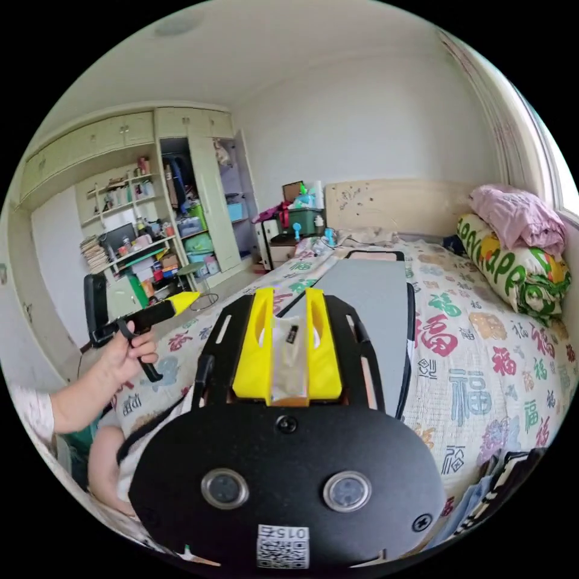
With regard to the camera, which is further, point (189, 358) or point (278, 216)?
point (278, 216)

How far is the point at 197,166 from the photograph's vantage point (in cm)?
260.2

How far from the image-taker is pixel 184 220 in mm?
2838

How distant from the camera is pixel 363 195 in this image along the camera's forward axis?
7.580 ft

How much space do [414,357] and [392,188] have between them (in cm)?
258.5

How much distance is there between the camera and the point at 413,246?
5.807 feet

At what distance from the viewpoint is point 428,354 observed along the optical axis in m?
0.562

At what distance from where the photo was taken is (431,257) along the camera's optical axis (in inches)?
55.90

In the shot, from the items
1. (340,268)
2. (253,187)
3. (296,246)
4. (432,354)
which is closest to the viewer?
(432,354)

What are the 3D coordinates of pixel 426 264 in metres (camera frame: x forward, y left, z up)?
(1.303, -1.294, 0.286)

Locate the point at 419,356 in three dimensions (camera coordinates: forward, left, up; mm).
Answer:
(568, -546, -259)

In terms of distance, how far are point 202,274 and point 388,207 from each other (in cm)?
377.2

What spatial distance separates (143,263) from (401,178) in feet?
15.549

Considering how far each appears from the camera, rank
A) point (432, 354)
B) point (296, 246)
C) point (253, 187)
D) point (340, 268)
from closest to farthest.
1. point (432, 354)
2. point (340, 268)
3. point (296, 246)
4. point (253, 187)

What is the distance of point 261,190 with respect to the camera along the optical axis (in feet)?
11.059

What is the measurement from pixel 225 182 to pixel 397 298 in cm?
426.4

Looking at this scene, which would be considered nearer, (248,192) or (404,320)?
(404,320)

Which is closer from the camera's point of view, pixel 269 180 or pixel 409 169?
pixel 409 169

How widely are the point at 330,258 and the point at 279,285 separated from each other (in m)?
0.726

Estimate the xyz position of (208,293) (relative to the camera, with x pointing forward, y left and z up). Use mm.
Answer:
(3310, 1652, 31)

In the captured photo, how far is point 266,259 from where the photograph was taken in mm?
3358

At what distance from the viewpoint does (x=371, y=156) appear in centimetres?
198.4

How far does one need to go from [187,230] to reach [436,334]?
12.586 ft
